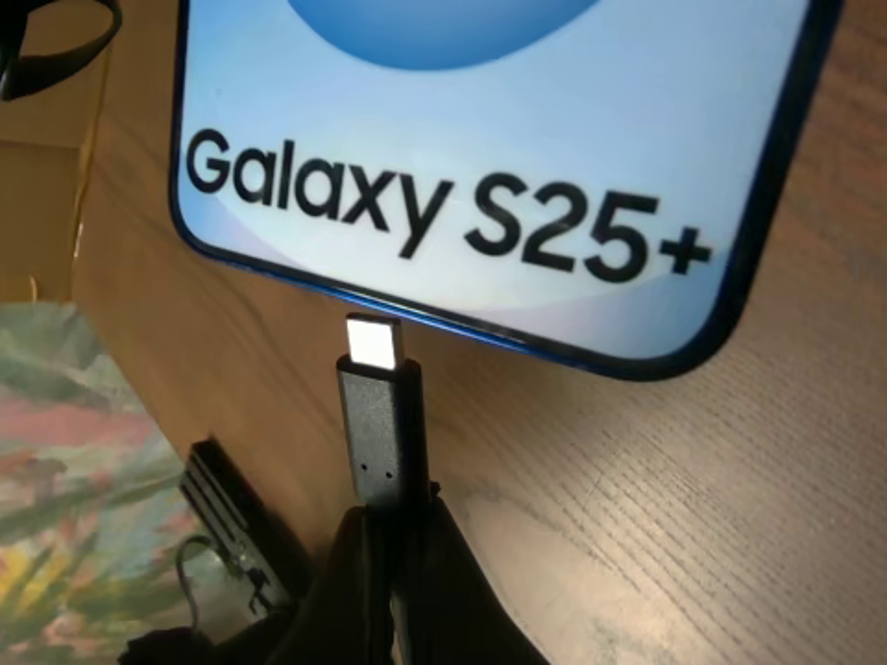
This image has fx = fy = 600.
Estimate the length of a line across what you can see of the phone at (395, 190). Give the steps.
Physical size: about 7.3 cm
Edges: (170, 190), (780, 190)
Size in pixels = 780 - 170 = 610 px
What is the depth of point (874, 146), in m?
0.23
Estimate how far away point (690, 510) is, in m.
0.28
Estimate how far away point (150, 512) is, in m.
1.20
